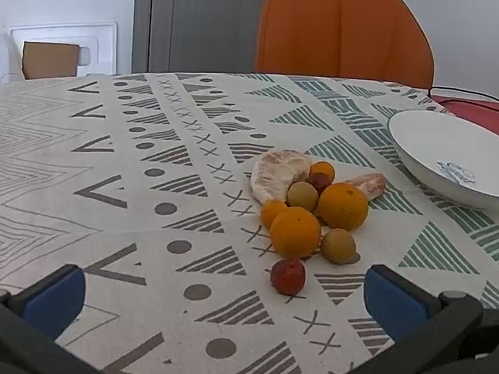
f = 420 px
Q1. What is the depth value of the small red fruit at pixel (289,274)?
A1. About 27.8 centimetres from the camera.

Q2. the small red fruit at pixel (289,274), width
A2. Around 2.4 centimetres across.

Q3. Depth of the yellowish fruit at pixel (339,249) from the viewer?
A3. Somewhere near 30.6 centimetres.

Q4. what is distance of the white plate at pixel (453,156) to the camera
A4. That's 48.5 centimetres.

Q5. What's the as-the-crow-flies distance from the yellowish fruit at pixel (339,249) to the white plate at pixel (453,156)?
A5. Somewhere around 28.2 centimetres.

